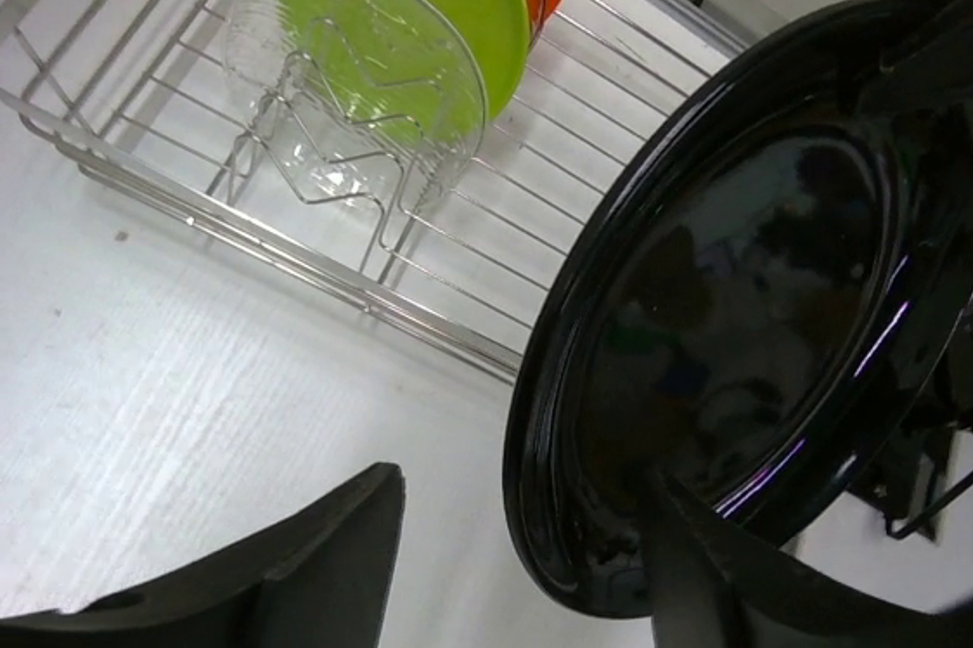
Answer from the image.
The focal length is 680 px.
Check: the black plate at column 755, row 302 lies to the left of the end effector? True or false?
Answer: false
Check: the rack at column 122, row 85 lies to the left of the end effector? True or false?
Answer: true
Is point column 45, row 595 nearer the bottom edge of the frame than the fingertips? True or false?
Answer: True.
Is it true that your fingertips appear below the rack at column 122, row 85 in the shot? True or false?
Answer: True.
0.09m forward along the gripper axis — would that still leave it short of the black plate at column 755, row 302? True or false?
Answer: false
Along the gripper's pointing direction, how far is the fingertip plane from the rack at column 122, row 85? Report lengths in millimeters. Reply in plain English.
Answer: The rack at column 122, row 85 lies ahead of the gripper tips, along the gripper axis, by 320mm.
